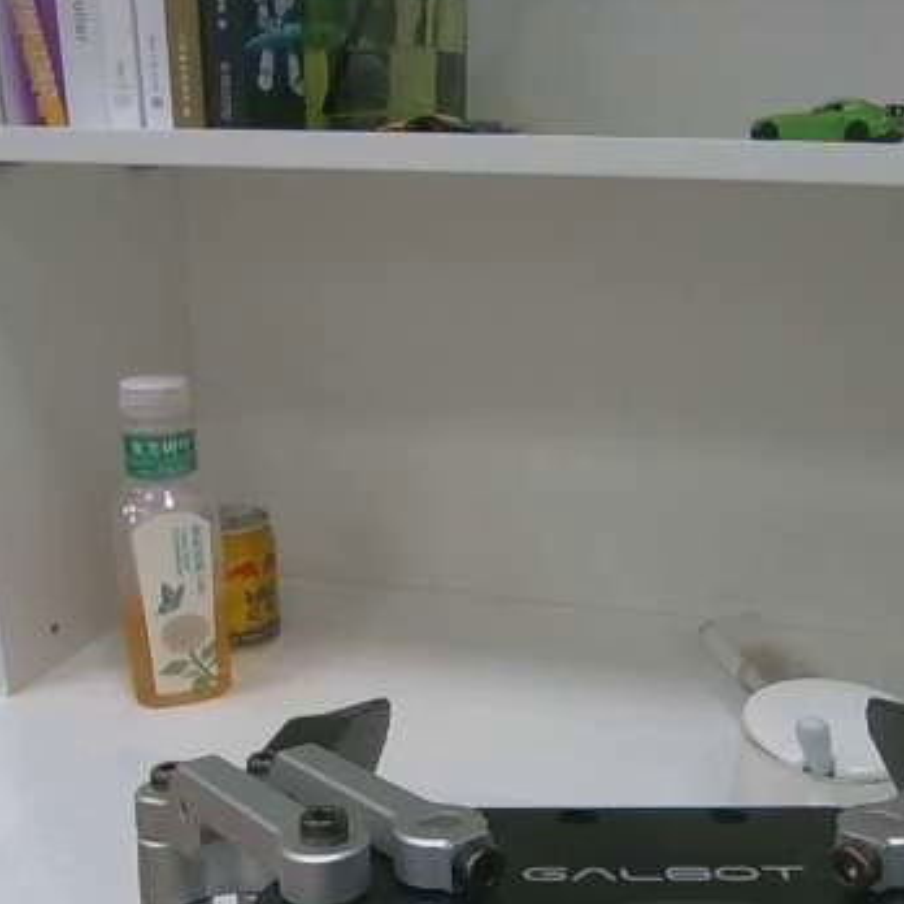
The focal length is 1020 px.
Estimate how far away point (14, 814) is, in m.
0.530
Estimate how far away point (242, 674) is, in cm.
68.7
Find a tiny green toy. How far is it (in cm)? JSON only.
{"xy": [848, 118], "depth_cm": 51.9}
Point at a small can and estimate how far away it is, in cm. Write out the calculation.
Position in the image: (248, 533)
Endpoints: (247, 506), (255, 644)
Apparent size = √((255 - 247)² + (644 - 506)²) = 138 px
True size ≈ 9.8 cm
Depth = focal length × true size / apparent size = 1020 × 9.8 / 138 = 72.4 cm
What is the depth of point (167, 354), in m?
0.788
